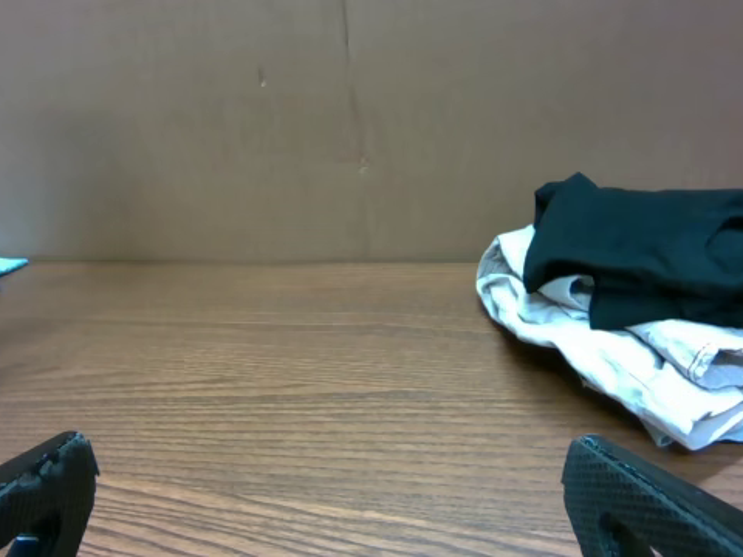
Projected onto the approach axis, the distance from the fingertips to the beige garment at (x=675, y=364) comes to one hundred ninety-four millimetres.
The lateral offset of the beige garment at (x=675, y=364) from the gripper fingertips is two hundred nineteen millimetres to the right.
